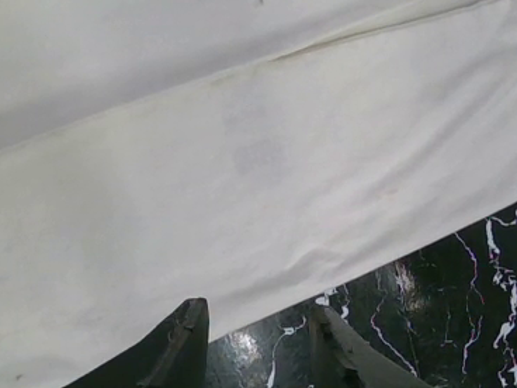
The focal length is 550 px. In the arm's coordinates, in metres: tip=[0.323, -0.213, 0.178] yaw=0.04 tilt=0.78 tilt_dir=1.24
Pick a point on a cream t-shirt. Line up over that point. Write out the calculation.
Cream t-shirt: pixel (236, 113)
Spot straight below the gripper: (162, 236)
Offset right in the image ≈ 0.042 m
Offset up in the image ≈ 0.066 m
Image right, in the arm's axes = (cos(yaw), sin(yaw)) = (cos(0.04), sin(0.04)) = (0.999, 0.040)
Image up, in the arm's axes = (-sin(yaw), cos(yaw)) = (-0.040, 0.999)
Move = offset right * image right + offset up * image up = 0.042 * (0.999, 0.040) + 0.066 * (-0.040, 0.999) = (0.039, 0.068) m
Target = tip + move = (0.323, -0.213) + (0.039, 0.068) = (0.362, -0.145) m
Length of the move = sqrt(0.039^2 + 0.068^2) = 0.078 m
Lined up before moving (within 0.02 m)? 0.078 >= 0.02, so no
